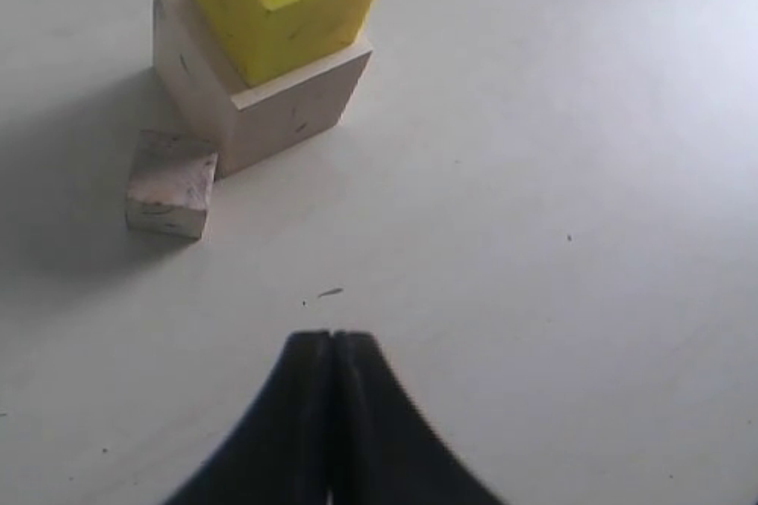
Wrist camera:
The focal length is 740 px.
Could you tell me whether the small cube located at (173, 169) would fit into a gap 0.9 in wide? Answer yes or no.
no

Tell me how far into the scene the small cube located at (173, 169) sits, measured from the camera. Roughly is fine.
I'd estimate 36 cm.

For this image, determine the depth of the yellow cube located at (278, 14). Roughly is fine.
Roughly 30 cm.

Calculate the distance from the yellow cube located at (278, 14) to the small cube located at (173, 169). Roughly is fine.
roughly 10 cm

